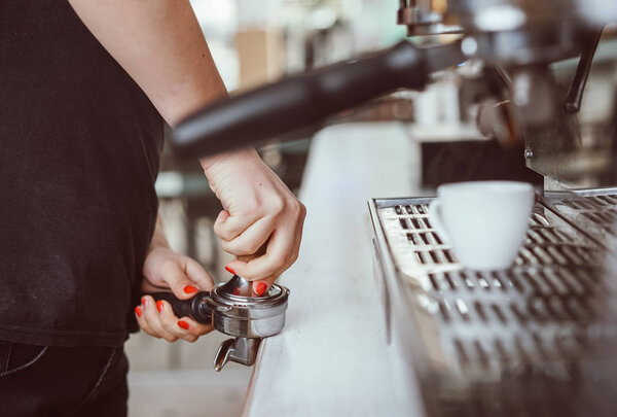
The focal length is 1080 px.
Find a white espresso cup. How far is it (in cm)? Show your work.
Location: (483, 220)
Opposite edges: (429, 218), (528, 222)
Apparent size = √((528 - 429)² + (222 - 218)²) = 99 px
Physical size ≈ 8.3 cm
Depth = focal length · physical size / apparent size = 1080 · 8.3 / 99 = 90.5 cm
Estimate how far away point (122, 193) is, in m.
1.183
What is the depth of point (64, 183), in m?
1.129
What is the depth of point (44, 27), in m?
1.107
